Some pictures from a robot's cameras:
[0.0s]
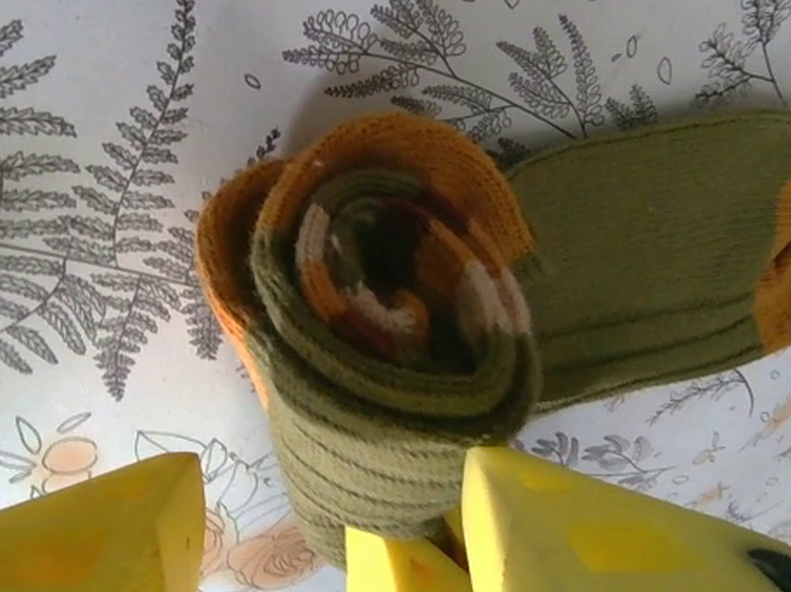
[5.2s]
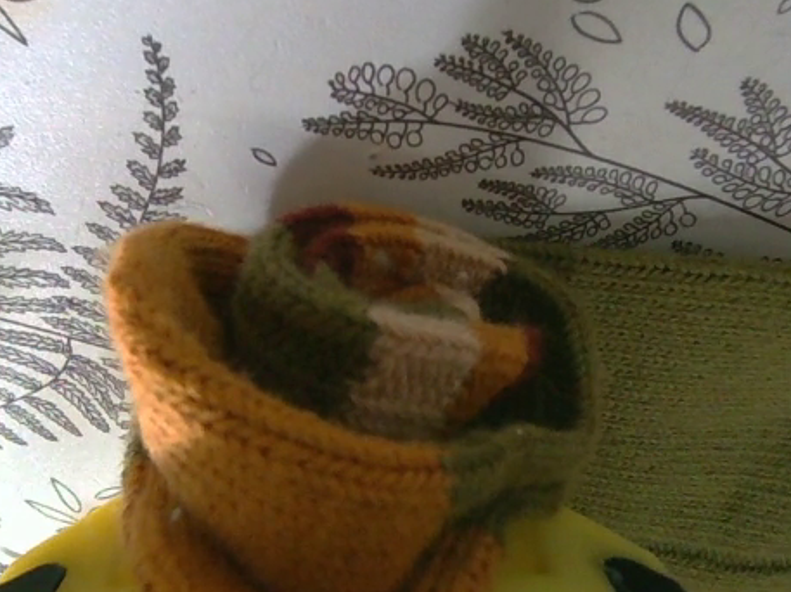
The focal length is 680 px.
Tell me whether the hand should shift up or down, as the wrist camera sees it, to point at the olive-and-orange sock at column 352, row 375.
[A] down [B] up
[B]
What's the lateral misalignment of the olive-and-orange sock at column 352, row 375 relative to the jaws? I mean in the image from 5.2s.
Right by 0.1 centimetres
